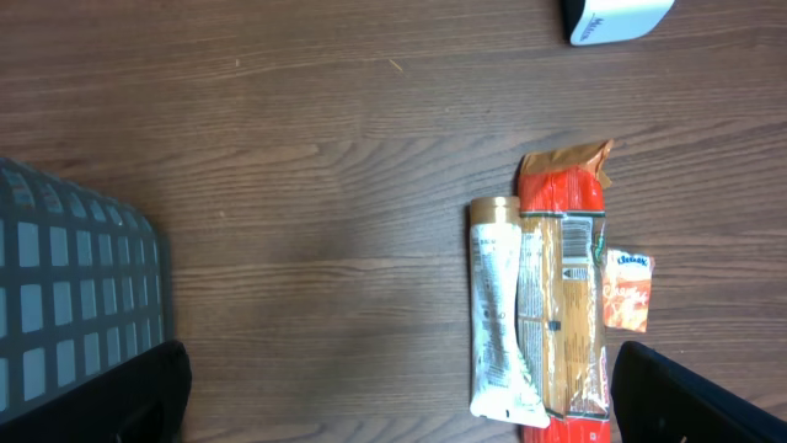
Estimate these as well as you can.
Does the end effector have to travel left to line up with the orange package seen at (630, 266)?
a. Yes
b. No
b
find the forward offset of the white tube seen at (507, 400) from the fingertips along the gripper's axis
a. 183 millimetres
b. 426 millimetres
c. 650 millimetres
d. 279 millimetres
a
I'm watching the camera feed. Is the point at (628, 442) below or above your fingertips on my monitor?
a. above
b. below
b
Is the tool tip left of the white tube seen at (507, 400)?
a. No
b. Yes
b
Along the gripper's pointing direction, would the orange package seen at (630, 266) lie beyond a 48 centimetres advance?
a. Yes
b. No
b
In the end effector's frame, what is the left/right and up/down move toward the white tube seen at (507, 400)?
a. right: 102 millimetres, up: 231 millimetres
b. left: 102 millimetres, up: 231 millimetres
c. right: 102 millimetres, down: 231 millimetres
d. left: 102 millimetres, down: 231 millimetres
c
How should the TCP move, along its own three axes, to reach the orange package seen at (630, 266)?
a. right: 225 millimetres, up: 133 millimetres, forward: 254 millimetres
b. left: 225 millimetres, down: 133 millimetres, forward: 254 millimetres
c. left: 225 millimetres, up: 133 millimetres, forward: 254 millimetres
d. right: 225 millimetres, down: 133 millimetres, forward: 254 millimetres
d
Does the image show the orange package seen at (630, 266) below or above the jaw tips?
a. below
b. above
b
